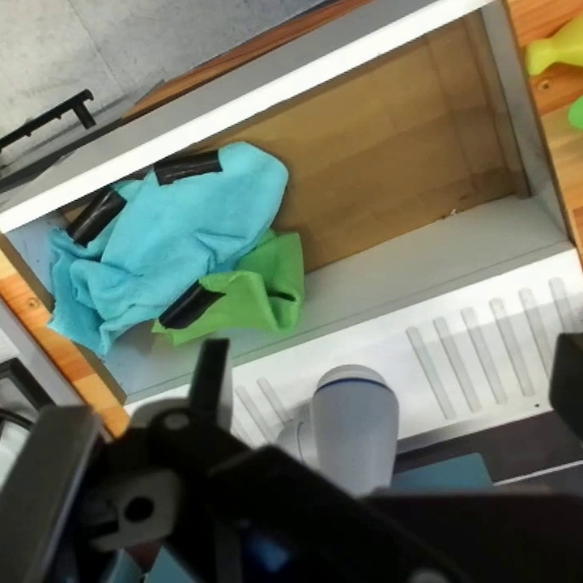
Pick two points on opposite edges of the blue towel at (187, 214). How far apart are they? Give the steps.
True size ≈ 18.3 cm
Edges: (54, 306), (274, 156)
Size in pixels = sqrt((274 - 54)^2 + (306 - 156)^2) = 266 px
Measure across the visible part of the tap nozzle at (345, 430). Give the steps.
True size ≈ 5.8 cm
Edges: (312, 430), (398, 430)
Size in pixels = 398 - 312 = 86 px
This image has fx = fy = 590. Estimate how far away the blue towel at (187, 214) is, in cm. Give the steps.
Distance from the camera = focal length * true size / size in pixels = 590 * 18.3 / 266 = 40.6 cm
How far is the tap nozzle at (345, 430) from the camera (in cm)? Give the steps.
Distance from the camera = focal length * true size / size in pixels = 590 * 5.8 / 86 = 39.8 cm
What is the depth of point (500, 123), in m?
0.41
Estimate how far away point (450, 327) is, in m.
0.39
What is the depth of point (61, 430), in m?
0.10
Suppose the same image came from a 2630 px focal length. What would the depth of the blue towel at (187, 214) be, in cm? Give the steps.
Distance from the camera = focal length * true size / size in pixels = 2630 * 18.3 / 266 = 180.9 cm
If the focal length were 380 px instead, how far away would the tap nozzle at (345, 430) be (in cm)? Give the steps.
Distance from the camera = focal length * true size / size in pixels = 380 * 5.8 / 86 = 25.6 cm
